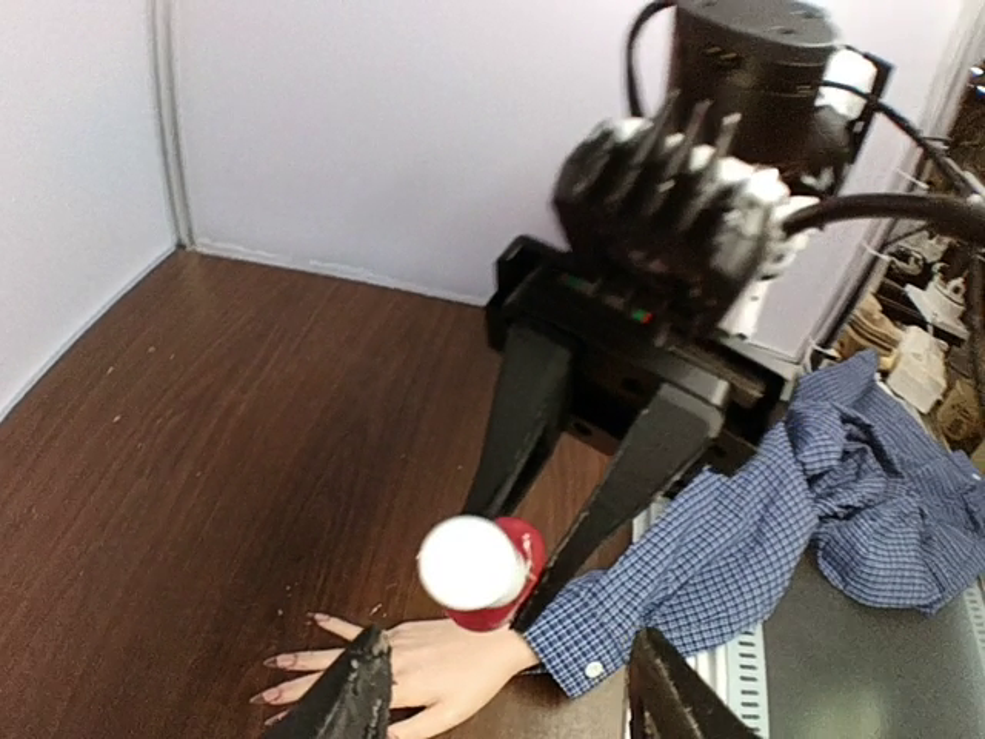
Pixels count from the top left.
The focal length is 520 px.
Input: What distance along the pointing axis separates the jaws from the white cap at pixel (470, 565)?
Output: Roughly 0.6in.
